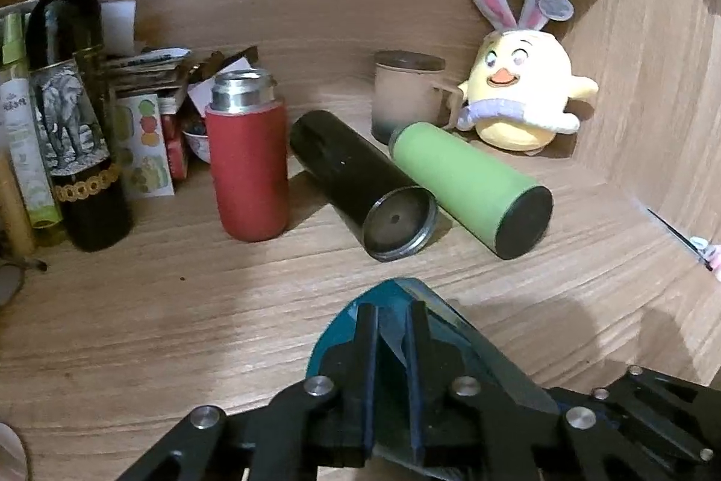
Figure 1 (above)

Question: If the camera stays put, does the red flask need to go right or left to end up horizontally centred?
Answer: right

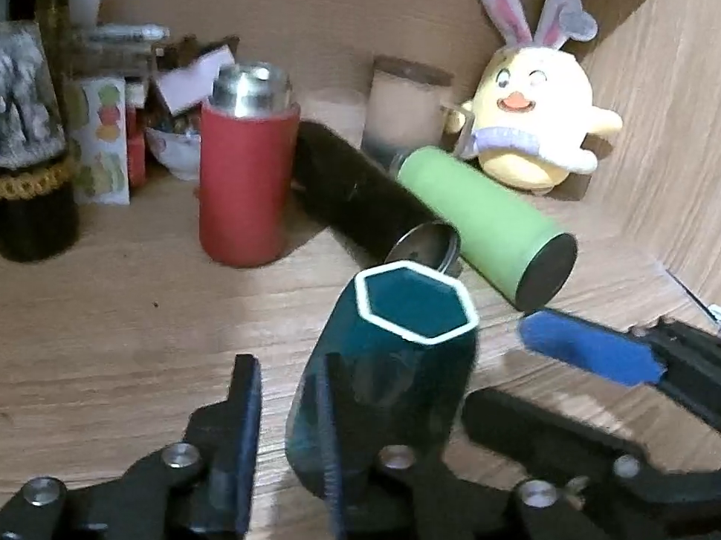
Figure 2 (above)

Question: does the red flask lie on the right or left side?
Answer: left

